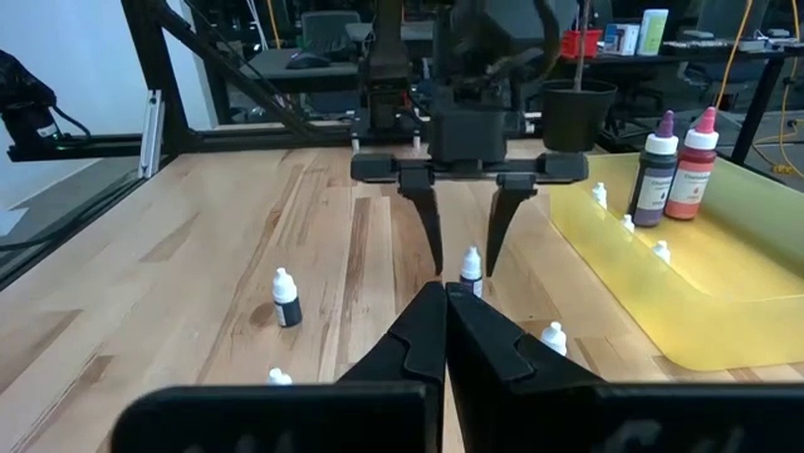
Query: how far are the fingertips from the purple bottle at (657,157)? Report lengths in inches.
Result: 15.7 inches.
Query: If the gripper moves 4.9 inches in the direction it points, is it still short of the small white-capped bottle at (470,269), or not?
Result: Yes.
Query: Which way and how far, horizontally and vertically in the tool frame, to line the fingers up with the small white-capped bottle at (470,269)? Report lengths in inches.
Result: Right: 1.7 inches, then down: 3.7 inches.
